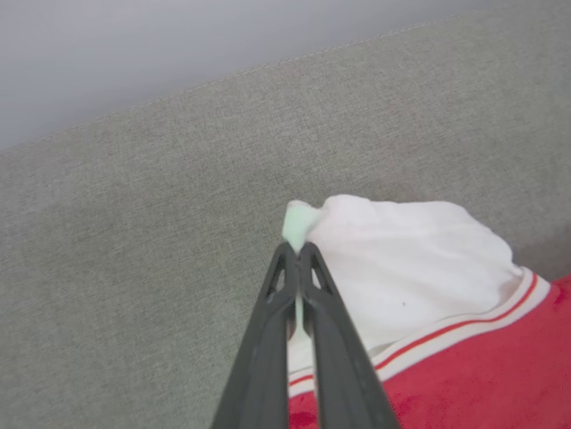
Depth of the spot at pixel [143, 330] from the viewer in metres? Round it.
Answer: 0.18 metres.
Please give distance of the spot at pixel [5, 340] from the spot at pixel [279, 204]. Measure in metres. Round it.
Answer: 0.19 metres.
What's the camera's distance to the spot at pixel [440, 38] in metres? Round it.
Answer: 0.23 metres.
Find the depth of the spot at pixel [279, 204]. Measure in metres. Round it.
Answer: 0.20 metres.
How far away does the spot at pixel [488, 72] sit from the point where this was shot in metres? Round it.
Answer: 0.23 metres.
